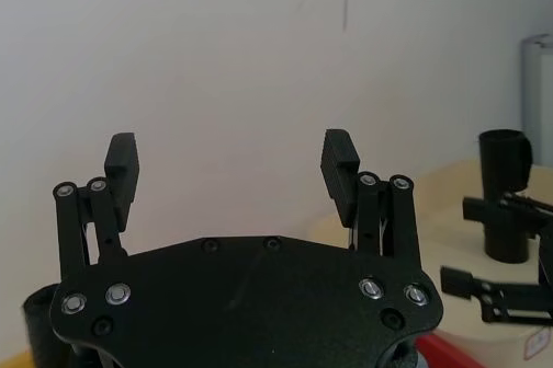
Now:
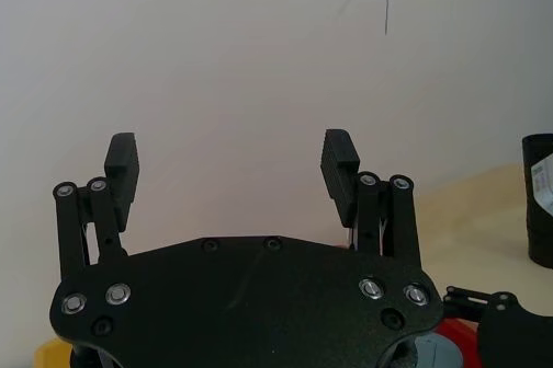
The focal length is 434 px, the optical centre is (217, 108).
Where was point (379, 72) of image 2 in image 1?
[338, 69]
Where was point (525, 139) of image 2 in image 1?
[481, 136]
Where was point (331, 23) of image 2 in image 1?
[290, 18]
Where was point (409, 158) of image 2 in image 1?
[368, 155]
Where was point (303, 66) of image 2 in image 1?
[261, 63]
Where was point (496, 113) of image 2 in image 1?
[451, 109]
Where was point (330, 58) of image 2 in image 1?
[289, 55]
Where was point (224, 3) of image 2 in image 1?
out of view
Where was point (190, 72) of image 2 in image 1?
[141, 70]
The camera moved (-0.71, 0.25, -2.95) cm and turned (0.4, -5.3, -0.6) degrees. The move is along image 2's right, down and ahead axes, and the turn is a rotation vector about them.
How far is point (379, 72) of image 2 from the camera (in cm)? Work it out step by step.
Same point in image 1: (338, 69)
Lens distortion: small
Without the rotation = (338, 69) rotated by (-0.4, 5.3, 0.6) degrees = (383, 72)
Parallax in x = 383 - 379 = 4 px, too small to triangulate
Depth by eye ≈ 63.1 cm
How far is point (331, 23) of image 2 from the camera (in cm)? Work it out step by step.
Same point in image 1: (290, 18)
Lens distortion: small
Without the rotation = (290, 18) rotated by (-0.4, 5.3, 0.6) degrees = (333, 20)
Parallax in y = 20 - 23 = -3 px, too small to triangulate
Depth by eye ≈ 58.3 cm
